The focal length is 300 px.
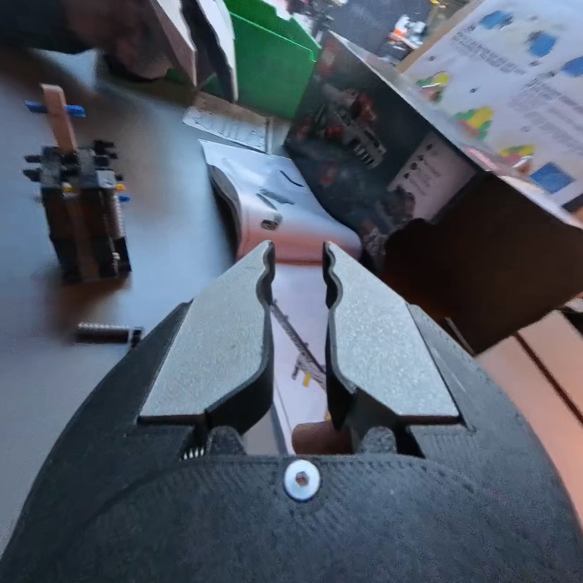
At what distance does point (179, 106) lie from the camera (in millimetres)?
368

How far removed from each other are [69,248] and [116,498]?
14.5 centimetres

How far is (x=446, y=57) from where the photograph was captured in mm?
374

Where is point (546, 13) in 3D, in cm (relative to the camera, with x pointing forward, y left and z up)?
(32.1, -29.8, 32.5)

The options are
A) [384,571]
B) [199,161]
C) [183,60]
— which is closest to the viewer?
[384,571]

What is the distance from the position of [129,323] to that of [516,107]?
17.25 inches

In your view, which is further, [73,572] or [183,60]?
[183,60]

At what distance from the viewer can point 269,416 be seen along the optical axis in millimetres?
188

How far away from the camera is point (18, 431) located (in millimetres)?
140

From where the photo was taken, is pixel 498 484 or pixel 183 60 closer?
pixel 498 484

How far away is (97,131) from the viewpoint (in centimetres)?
27.8

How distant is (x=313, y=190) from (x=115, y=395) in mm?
339

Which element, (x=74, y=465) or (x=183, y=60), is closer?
(x=74, y=465)

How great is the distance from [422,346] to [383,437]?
1.15 inches

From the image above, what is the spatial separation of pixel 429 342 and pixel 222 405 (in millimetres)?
55

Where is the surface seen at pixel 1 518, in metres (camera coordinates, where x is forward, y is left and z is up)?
(0.124, 0.110, -0.086)

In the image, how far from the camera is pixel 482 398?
0.07 metres

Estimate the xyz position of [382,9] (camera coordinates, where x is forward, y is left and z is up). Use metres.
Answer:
(1.331, -0.433, 1.343)

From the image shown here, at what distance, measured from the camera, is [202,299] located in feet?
0.32

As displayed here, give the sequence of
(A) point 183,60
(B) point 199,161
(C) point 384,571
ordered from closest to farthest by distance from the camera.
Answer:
(C) point 384,571
(A) point 183,60
(B) point 199,161

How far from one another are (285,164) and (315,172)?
5.2 cm

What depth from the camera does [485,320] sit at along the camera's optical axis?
268mm

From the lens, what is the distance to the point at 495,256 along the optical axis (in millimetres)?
229
